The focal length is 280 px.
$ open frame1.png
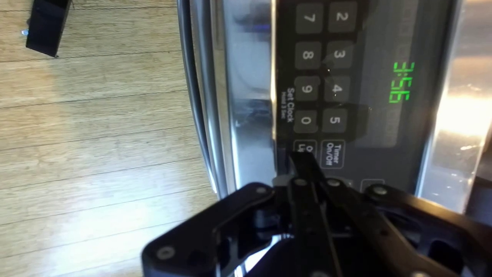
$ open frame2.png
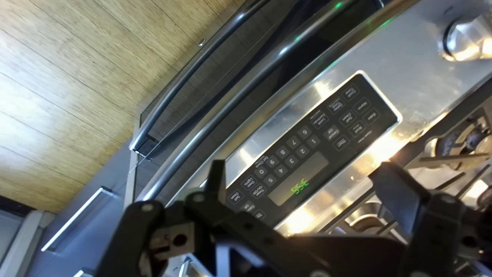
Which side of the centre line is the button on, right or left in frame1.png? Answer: right
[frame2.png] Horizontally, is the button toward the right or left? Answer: right
